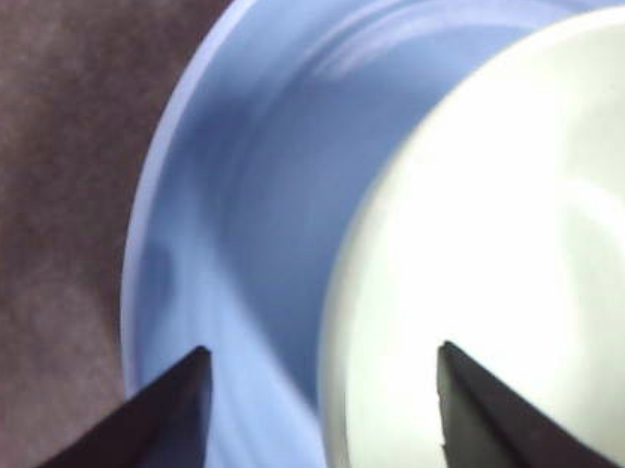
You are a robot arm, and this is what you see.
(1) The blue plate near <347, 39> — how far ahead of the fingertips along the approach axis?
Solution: 2.5 inches
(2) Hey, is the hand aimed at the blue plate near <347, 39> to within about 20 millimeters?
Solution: no
